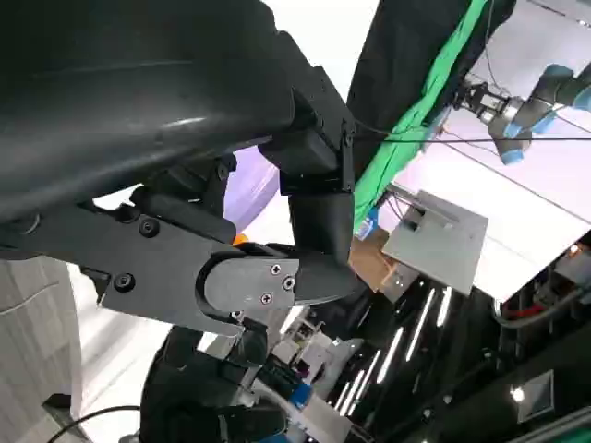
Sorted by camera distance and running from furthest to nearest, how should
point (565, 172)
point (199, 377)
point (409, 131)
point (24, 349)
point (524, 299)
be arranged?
point (524, 299) → point (565, 172) → point (24, 349) → point (409, 131) → point (199, 377)

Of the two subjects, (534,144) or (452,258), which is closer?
(452,258)

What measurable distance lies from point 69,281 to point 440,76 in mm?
827

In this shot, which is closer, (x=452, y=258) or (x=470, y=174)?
(x=452, y=258)

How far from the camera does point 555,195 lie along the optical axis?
1.891m

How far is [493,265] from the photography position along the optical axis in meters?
2.217

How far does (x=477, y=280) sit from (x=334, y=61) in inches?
86.33

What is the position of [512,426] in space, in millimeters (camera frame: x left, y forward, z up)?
(-1912, 3233, -1845)

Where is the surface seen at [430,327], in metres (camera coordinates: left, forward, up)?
(-1.974, 5.497, -1.589)

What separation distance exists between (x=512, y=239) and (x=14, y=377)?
2430 millimetres

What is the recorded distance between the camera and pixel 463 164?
81.02 inches

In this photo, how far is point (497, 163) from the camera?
196.9 centimetres

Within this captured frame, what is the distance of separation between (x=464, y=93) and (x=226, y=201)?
3.497 feet

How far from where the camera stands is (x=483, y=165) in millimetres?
2007

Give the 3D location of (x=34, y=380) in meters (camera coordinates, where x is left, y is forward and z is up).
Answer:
(1.018, 1.376, -0.607)

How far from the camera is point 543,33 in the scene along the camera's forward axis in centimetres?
171.4

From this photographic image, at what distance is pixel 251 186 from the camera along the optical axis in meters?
0.466

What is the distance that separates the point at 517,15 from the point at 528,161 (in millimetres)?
718

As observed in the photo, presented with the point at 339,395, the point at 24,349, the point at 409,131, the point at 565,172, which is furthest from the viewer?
the point at 339,395

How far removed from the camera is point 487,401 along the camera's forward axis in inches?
143.79

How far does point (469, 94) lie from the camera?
1178 mm

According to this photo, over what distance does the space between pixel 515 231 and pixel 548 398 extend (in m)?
1.863

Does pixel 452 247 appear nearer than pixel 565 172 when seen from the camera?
Yes
